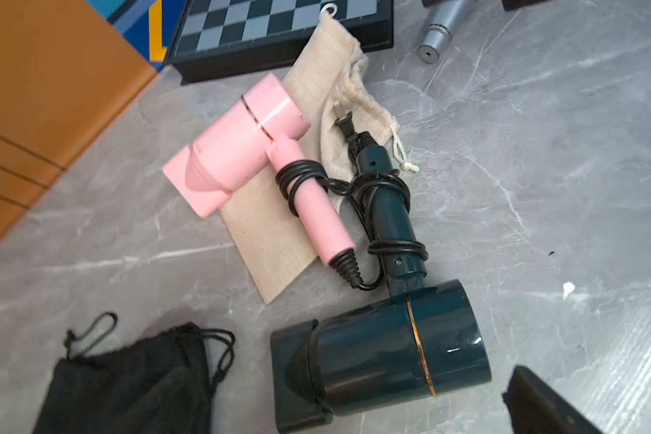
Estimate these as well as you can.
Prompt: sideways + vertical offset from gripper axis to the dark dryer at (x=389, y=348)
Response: 2.5 cm to the right / 8.9 cm down

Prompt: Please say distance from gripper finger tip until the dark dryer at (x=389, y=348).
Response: roughly 12.7 cm

